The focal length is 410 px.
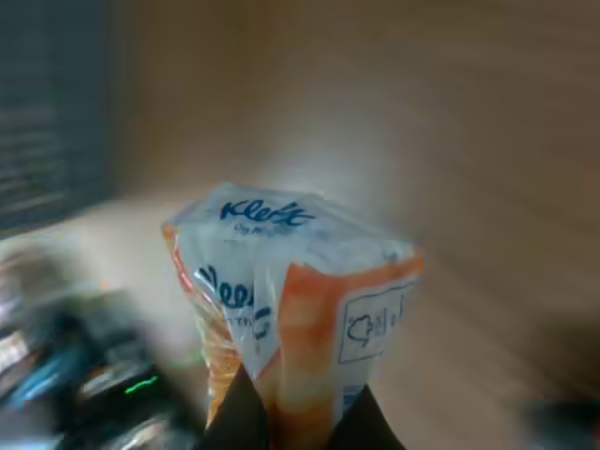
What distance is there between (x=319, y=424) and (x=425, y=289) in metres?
0.175

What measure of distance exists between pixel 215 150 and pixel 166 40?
0.360 ft

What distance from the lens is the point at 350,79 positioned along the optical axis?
0.747 ft

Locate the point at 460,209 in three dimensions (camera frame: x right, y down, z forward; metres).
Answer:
(0.079, -0.008, 0.200)

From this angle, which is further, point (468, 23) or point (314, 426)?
point (468, 23)

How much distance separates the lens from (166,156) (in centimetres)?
39.2

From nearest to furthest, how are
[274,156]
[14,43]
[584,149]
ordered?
[584,149]
[274,156]
[14,43]

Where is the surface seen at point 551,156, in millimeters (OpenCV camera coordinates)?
(104, -28, 167)

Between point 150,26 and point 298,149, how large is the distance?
207 millimetres

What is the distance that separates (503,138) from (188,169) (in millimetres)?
272

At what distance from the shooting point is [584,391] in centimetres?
17.8

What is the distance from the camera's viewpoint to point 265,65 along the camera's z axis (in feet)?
0.890

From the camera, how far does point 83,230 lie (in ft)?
2.081

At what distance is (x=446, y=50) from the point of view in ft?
0.614

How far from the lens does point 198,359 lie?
447 millimetres

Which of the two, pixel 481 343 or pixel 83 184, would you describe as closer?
pixel 481 343

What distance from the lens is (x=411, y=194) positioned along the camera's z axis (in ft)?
0.711
